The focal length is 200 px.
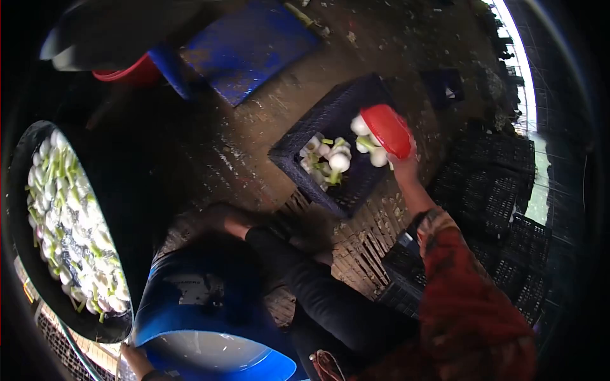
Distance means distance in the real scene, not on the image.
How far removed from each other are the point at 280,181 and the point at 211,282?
1.440 feet

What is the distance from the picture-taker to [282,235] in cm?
78.3

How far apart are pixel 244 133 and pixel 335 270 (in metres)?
0.821

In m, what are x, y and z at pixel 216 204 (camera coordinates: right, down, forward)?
(-0.310, 0.047, 0.650)

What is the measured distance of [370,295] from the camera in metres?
1.239

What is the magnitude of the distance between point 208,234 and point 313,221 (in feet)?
1.405

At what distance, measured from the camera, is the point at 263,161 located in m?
0.692

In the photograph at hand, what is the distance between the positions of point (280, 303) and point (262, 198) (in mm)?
579

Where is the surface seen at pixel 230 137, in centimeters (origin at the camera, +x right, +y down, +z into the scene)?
(-25.0, -18.4, 62.2)

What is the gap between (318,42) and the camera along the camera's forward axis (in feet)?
2.168

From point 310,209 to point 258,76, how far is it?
553mm

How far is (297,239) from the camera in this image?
2.752 feet

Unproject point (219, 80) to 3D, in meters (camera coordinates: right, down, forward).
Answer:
(-0.251, -0.336, 0.479)

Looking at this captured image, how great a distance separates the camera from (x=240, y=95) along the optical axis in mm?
519

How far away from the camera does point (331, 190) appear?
0.753 meters

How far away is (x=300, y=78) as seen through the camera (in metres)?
0.679

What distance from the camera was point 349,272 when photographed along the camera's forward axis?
1.043 meters

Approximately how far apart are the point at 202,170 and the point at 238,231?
24.6 cm
